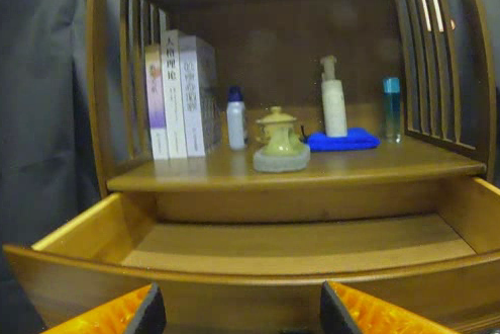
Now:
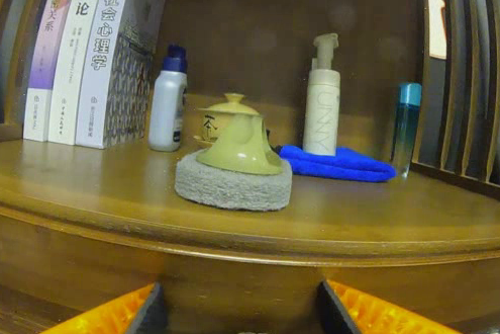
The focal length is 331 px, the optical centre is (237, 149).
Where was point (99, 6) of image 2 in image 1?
[182, 72]
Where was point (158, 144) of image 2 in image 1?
[236, 147]
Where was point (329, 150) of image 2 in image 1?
[342, 132]
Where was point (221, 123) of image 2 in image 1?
[270, 129]
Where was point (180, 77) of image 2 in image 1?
[240, 105]
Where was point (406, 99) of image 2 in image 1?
[388, 89]
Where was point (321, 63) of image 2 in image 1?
[327, 76]
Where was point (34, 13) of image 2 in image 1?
[141, 81]
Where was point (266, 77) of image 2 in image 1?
[296, 87]
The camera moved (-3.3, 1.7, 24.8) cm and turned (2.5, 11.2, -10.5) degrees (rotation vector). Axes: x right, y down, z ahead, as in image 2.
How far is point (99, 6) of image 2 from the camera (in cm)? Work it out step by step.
Match in image 1: (182, 72)
Lens distortion: too large to triangulate
Estimated depth ≈ 30.6 cm
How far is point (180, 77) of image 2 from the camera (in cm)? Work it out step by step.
Match in image 1: (240, 105)
Lens distortion: too large to triangulate
Estimated depth ≈ 36.7 cm
